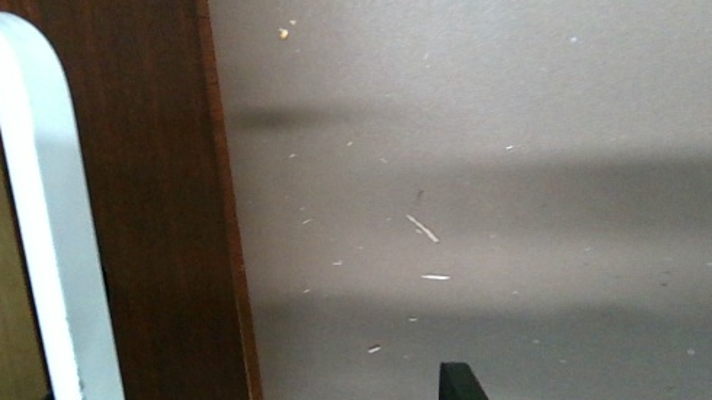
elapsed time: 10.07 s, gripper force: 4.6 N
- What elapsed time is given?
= The elapsed time is 10.07 s.
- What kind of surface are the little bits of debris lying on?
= They are lying on a smooth, plain grey surface with soft shadows across it.
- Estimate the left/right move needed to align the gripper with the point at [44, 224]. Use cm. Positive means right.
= -4.4
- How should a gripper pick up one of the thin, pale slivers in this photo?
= Close the fingertips gently around its middle, keeping them low and close to the surface.
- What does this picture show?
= It shows a grey surface scattered with small pale slivers and specks, with a dark brown wood-look strip and a rounded white object on the left and a dark tip at the bottom edge.
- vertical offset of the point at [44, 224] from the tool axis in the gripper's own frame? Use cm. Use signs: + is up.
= 5.5
